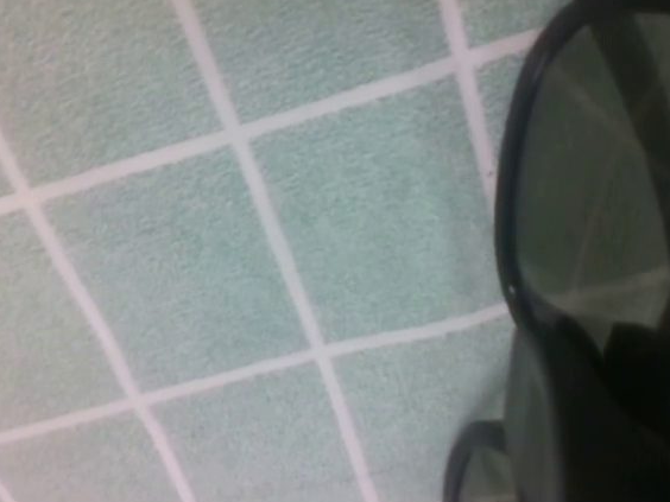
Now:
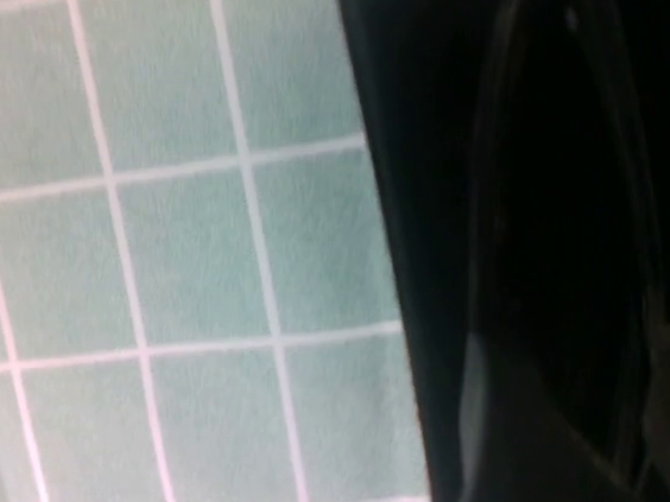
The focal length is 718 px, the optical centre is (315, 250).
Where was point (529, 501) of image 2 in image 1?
on the gripper
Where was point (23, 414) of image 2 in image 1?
out of view
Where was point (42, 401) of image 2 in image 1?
out of view
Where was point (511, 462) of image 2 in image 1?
on the gripper
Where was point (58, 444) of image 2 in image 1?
out of view
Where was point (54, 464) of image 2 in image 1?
out of view
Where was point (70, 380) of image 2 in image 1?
out of view
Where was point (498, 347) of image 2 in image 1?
on the gripper
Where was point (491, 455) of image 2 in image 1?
on the gripper
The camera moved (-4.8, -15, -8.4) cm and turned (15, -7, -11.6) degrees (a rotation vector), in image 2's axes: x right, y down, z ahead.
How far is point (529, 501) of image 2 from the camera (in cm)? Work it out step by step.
In image 1: it moves with the camera, so can't triangulate
Depth: about 6.5 cm
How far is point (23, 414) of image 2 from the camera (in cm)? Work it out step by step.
In image 1: out of view, so can't triangulate
Depth: about 21.9 cm
